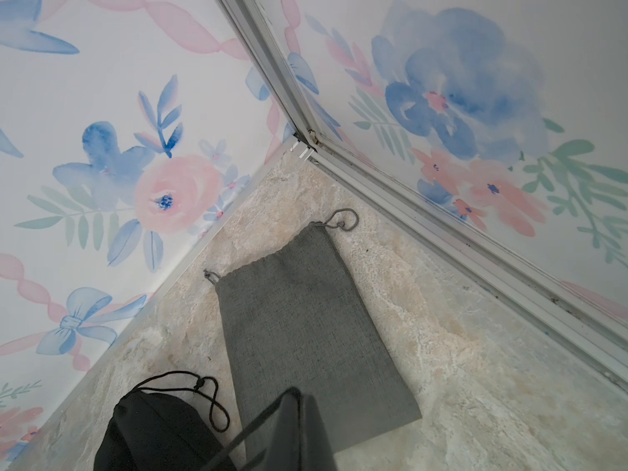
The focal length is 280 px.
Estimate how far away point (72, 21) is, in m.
0.272
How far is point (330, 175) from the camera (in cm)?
47.8
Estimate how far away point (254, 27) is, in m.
0.337
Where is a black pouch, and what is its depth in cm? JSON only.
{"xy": [160, 444], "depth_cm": 33.1}
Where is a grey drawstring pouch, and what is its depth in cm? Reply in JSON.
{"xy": [299, 329], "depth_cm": 36.4}
